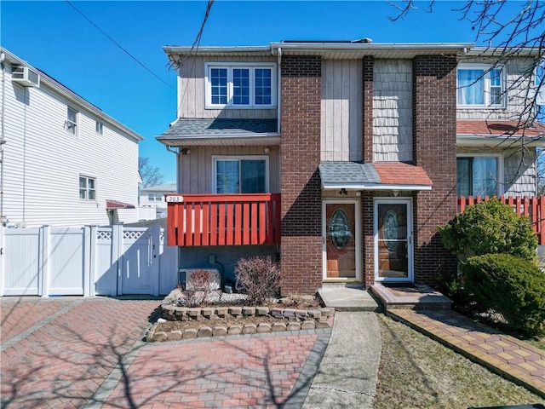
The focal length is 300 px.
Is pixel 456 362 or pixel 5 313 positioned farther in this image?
pixel 5 313

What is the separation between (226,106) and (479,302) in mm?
7874

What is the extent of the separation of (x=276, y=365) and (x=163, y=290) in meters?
4.65

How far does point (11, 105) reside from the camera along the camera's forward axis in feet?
33.9

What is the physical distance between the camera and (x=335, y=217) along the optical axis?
7.57m

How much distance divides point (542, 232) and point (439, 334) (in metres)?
4.63

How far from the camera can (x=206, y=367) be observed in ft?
13.7

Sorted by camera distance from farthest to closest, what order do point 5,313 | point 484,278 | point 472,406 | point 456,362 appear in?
point 5,313, point 484,278, point 456,362, point 472,406

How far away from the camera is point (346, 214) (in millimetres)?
7578

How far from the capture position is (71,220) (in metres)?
13.4

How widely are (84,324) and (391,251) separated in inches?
272

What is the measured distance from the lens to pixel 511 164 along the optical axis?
29.1 ft

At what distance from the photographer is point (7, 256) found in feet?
25.6

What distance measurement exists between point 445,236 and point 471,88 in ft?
17.5

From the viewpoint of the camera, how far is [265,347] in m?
4.75

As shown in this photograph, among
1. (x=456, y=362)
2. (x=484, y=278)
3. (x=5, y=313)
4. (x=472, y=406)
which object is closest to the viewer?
(x=472, y=406)

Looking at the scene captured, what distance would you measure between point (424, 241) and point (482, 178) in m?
3.29

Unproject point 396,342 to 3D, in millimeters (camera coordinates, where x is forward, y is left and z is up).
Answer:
(4766, -1953, -2181)

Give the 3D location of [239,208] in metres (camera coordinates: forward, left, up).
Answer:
(7.41, 0.80, -0.09)

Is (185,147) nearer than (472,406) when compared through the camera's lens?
No

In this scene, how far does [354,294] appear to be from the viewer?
6.75 m

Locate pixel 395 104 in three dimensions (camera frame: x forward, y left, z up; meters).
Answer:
(7.48, -3.04, 2.48)

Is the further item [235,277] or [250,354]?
[235,277]
